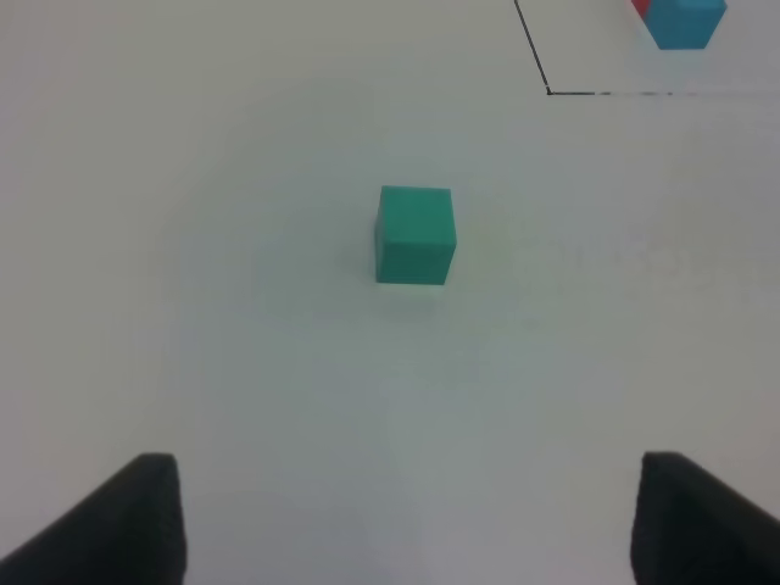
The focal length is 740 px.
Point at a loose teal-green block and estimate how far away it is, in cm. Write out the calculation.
Position in the image: (414, 235)
Opposite edges: (416, 188), (416, 284)
Size in the image = 284 − 188 = 96 px
Real size ≈ 5.5 cm
Distance from the camera = focal length × real size ÷ size in the image = 740 × 5.5 ÷ 96 = 42.4 cm
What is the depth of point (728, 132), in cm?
53.9
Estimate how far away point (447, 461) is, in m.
0.370
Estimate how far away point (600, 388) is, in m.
0.404
